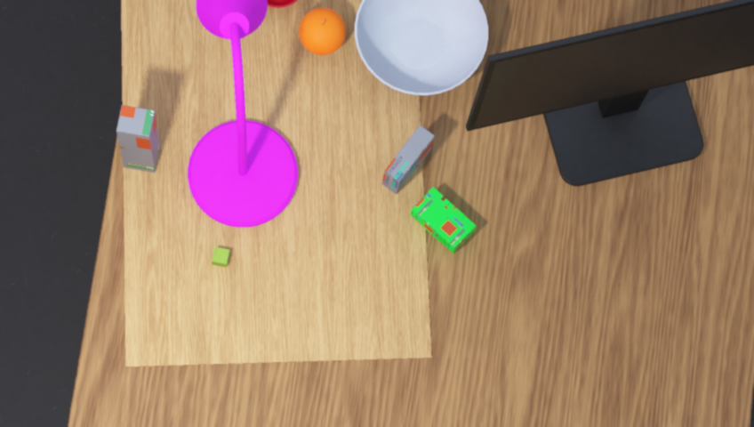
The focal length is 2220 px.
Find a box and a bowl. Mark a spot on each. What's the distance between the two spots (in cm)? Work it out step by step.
Box: at (443, 220), depth ≈ 320.2 cm
Bowl: at (421, 42), depth ≈ 330.0 cm
Offset in the image plane ≈ 26.5 cm
Depth offset = 330.0 − 320.2 = 9.8 cm
Distance = √(offset in the image plane² + depth offset²) = √(26.5² + 9.8²) = 28.3 cm
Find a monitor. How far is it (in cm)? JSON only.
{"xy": [618, 89], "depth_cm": 310.9}
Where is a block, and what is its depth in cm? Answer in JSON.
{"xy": [220, 257], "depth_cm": 318.3}
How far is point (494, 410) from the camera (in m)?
3.173
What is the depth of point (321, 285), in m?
3.203
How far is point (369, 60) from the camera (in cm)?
325.6
